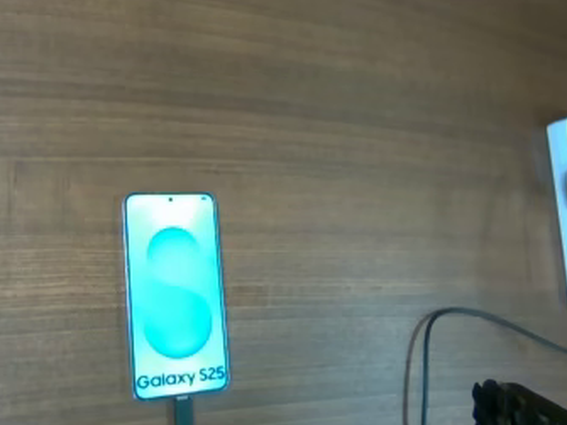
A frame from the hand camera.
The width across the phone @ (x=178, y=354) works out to 6.9 centimetres.
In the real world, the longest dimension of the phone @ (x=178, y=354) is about 14.4 centimetres.
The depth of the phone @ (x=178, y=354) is 38.8 centimetres.
